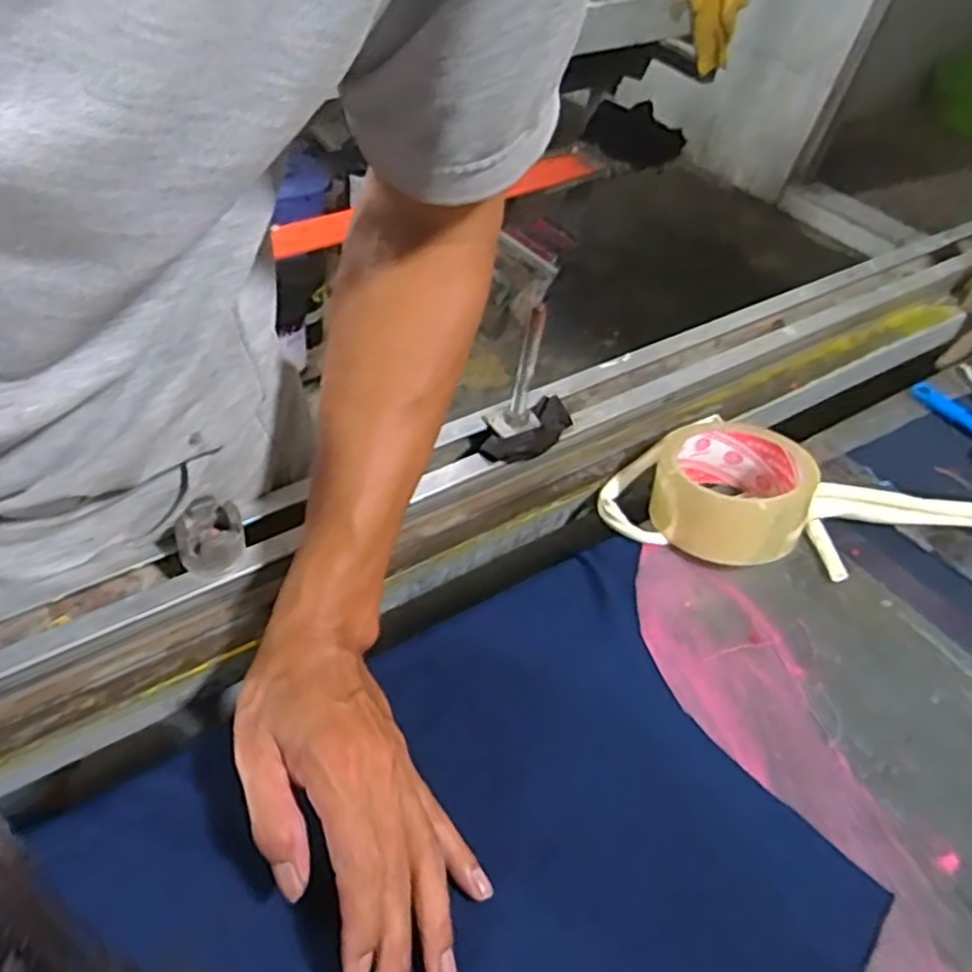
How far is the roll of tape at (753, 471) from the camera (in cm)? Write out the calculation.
Endpoints: (651, 492), (816, 492)
Actual size ≈ 11.2 cm
Apparent size = 816 − 651 = 165 px
Focal length ≈ 740 px
Depth = focal length × actual size / apparent size = 740 × 11.2 / 165 = 50.2 cm
